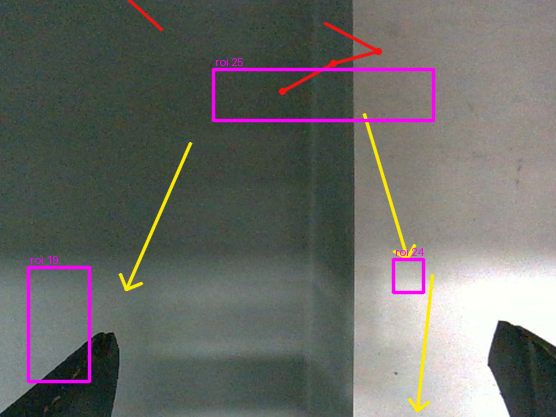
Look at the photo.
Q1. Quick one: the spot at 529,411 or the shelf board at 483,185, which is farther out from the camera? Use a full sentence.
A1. Looking at the shelf board at 483,185 and the spot at 529,411, the one further back is the shelf board at 483,185.

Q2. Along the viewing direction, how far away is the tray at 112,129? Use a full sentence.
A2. In camera coordinates, the tray at 112,129 has a depth of 13.0 cm.

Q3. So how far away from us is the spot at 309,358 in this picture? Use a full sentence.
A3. Looking through the camera, the spot at 309,358 is about 11.4 cm away.

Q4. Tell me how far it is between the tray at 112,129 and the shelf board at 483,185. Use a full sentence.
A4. The Euclidean distance from the tray at 112,129 to the shelf board at 483,185 measures 10.5 cm.

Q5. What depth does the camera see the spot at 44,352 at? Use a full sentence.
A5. From the viewpoint of this photo, the spot at 44,352 is 11.3 cm away.

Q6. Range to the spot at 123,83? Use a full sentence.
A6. Measured from the camera, the spot at 123,83 is 13.5 cm away.

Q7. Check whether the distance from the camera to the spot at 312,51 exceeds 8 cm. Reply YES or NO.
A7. YES

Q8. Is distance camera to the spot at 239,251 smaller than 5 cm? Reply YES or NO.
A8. NO

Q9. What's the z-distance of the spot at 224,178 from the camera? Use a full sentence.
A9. The z-distance from the camera to the spot at 224,178 is 12.6 cm.

